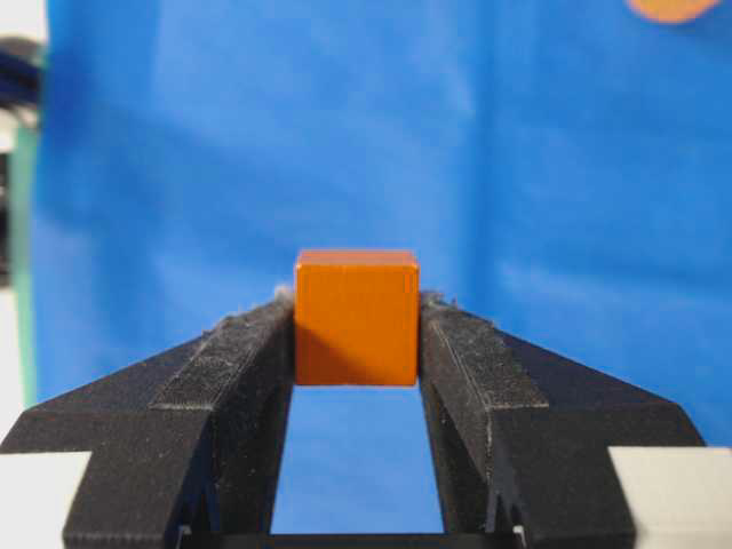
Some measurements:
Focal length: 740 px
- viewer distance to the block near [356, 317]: 15.0 cm.
